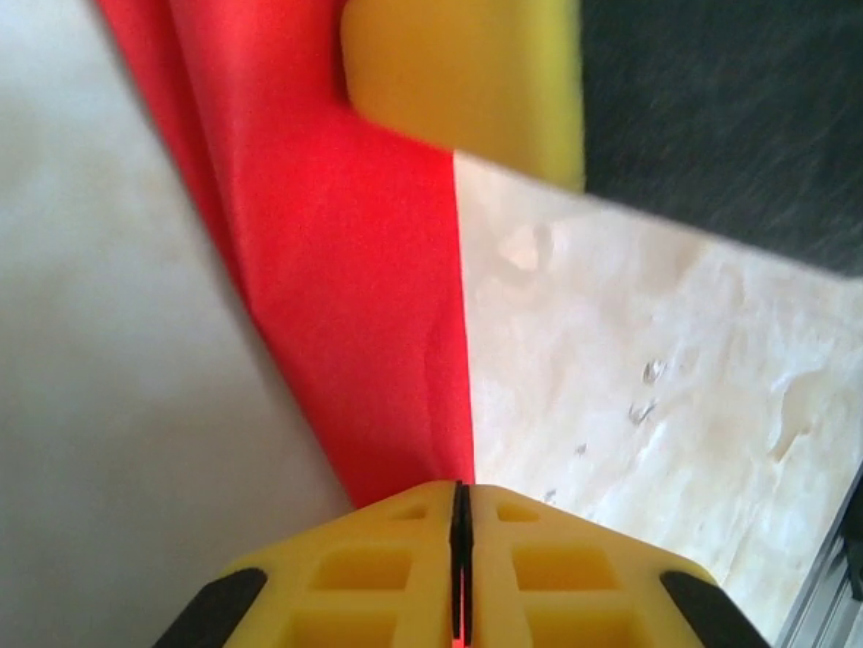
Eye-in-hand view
Which way and how far, on each of its three axes, should the hand travel to reach the smooth yellow block at x=460, y=34? Report lengths in millimetres. 1 to the left; 71 up; 2 forward
What vertical correction in the tool frame aligns the tool tip with the red paper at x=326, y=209? Report lengths in millimetres. 47 up
how much further forward from the jaw tips to the red paper
Report lengths in millimetres. Digits only. 11
